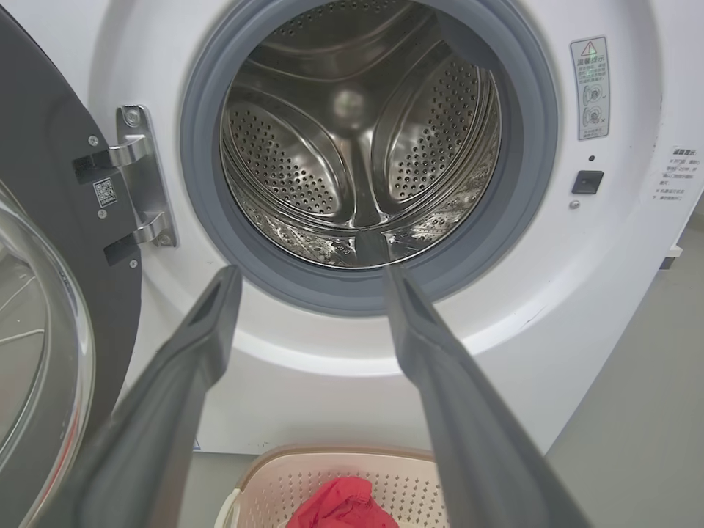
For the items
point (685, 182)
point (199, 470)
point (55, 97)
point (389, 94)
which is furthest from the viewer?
point (389, 94)

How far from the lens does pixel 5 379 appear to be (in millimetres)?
235

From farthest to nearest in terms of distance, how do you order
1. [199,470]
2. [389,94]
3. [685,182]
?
[389,94] > [199,470] > [685,182]

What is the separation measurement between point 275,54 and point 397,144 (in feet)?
0.968

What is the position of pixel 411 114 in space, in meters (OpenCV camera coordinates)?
(0.120, -0.304, 0.731)

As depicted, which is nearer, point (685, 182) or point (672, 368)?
point (685, 182)

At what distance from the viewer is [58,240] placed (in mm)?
245

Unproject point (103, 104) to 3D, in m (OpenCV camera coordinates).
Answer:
(-0.213, -0.137, 0.285)

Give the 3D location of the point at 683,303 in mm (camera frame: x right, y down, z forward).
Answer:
(853, 103, 971)

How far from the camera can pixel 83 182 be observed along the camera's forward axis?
25.6 centimetres

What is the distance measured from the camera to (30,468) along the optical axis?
22.6 cm

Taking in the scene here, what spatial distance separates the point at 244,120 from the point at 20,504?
645 millimetres

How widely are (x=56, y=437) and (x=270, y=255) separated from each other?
258mm

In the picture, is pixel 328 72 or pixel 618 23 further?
pixel 328 72

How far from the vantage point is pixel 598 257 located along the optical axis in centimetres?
36.9

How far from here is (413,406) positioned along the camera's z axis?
0.491m

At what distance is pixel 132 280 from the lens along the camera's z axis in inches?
12.53

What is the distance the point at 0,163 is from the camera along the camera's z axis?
0.201m

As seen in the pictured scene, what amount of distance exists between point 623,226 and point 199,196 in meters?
0.402

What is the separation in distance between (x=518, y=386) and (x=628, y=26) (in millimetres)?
386

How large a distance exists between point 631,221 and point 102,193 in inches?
18.23

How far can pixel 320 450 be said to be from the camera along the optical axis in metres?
0.462

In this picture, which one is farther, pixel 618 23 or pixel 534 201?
pixel 534 201
